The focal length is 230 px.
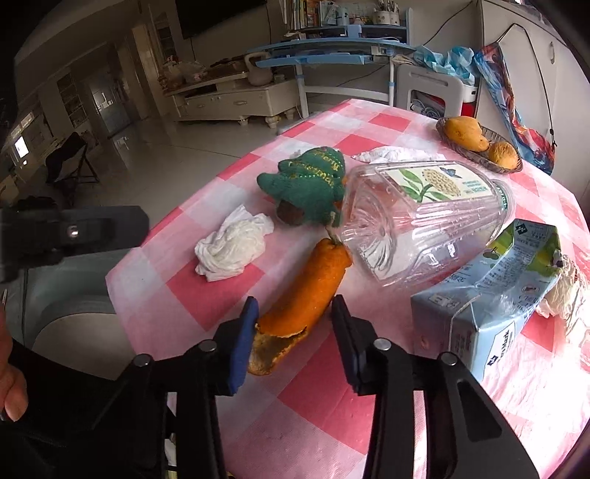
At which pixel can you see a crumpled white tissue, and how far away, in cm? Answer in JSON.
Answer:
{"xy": [232, 247], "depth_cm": 14.6}

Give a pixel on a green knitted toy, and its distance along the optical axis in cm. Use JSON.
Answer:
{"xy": [309, 184], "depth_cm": 14.3}

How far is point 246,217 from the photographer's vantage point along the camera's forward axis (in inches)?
6.62

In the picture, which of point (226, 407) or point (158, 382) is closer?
point (158, 382)

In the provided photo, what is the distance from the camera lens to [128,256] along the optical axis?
0.558ft

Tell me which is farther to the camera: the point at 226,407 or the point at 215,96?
the point at 215,96

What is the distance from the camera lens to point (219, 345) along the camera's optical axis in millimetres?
79

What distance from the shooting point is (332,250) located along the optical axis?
0.14 meters

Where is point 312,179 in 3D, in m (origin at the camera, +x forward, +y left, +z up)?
(0.144, -0.011, 0.045)

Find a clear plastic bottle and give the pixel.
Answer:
(423, 213)

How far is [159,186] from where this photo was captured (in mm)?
1156

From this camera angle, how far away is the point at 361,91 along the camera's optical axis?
1.00m

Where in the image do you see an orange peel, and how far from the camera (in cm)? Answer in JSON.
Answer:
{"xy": [313, 290], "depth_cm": 11.4}

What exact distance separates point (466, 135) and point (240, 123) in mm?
1645

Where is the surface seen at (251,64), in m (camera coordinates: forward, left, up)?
(1.070, 0.276, 1.159)

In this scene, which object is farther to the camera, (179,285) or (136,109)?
(136,109)

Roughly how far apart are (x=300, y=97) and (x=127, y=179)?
4.789 ft

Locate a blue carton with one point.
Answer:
(490,294)

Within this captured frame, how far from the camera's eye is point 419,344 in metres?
0.09

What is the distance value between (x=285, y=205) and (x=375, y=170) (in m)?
0.06

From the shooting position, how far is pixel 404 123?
28.1cm

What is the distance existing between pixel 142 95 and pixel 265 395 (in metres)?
4.68

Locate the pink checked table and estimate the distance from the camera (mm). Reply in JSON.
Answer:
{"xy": [221, 301], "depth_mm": 136}
